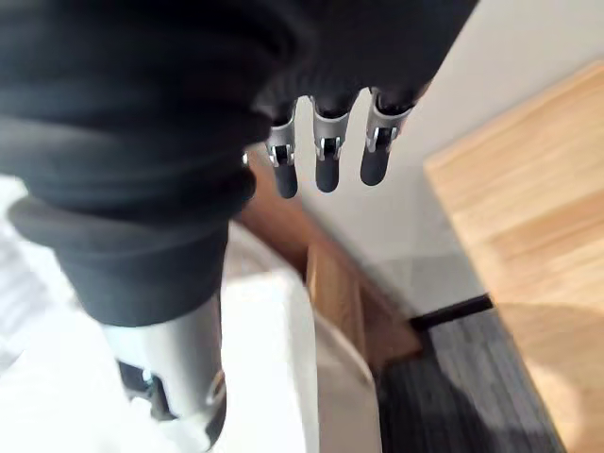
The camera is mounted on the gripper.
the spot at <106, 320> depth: 8.4 cm.
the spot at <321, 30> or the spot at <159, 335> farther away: The spot at <159, 335>.
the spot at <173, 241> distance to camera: 6.9 cm.
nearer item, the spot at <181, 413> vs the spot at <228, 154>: The spot at <228, 154>.
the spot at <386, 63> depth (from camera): 7.9 cm.
